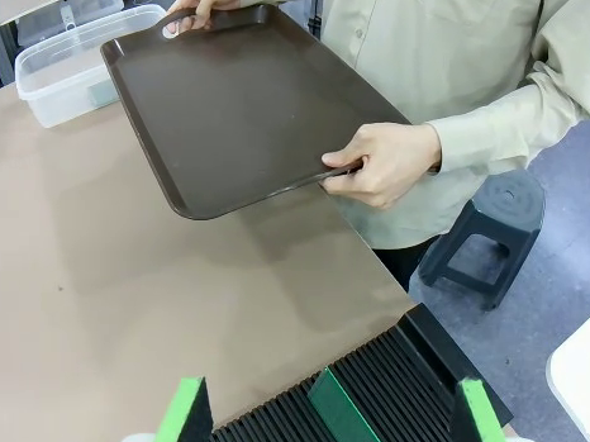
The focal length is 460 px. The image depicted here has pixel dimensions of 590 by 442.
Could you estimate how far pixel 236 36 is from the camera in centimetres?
67.6

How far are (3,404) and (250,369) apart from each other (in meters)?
0.335

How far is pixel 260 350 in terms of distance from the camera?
0.531m

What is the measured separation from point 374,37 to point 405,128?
0.186 meters

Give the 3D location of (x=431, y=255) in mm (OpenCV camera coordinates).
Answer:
(477, 116, 1536)

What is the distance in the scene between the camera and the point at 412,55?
53.6 centimetres

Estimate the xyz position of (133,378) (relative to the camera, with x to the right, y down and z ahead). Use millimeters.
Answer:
(-198, 186, 501)

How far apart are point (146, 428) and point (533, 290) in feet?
5.100

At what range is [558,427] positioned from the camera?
122.6 cm

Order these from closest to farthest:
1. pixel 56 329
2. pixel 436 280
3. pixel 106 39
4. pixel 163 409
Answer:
pixel 163 409, pixel 56 329, pixel 106 39, pixel 436 280

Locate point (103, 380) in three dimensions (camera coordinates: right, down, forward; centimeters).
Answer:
(-23.8, 19.0, 49.7)

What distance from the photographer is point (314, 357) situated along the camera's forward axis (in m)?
0.527

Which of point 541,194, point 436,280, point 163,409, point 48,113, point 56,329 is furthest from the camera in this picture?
point 436,280

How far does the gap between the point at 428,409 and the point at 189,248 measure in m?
0.378

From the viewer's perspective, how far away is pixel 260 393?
1.632ft

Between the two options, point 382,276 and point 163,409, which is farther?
point 382,276

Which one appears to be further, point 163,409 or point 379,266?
point 379,266

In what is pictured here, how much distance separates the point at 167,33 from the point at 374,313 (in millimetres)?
521

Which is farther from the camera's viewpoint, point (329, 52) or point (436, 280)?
point (436, 280)

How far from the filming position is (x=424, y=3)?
1.597 feet

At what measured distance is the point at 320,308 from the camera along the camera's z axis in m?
0.570

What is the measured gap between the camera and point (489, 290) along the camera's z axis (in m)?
1.484

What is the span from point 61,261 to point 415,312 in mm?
495
